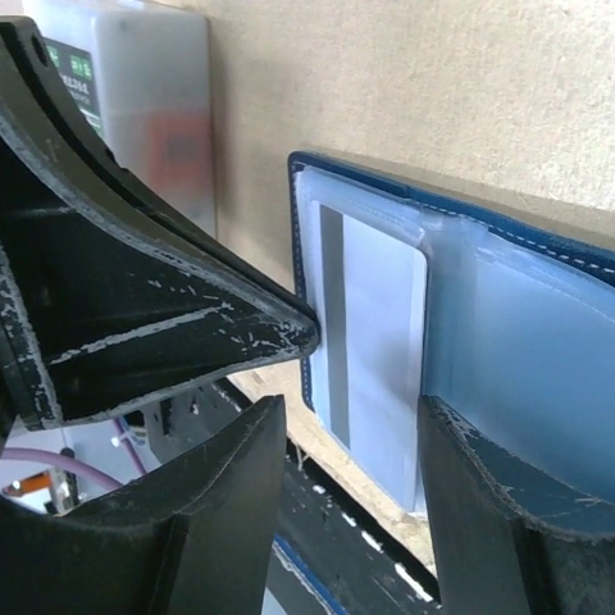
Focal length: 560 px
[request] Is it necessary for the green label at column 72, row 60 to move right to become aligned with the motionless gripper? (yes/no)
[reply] Yes.
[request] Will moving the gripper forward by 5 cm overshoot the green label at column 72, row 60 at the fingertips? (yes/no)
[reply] No.
